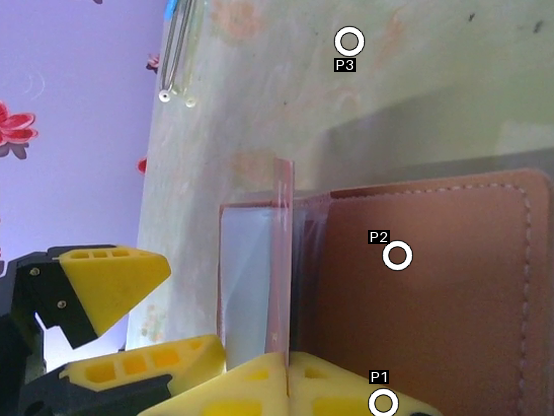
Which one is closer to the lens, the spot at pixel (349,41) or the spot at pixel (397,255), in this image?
spot at pixel (397,255)
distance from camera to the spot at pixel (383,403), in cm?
6.7
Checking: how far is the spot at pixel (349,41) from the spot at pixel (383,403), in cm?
10.7
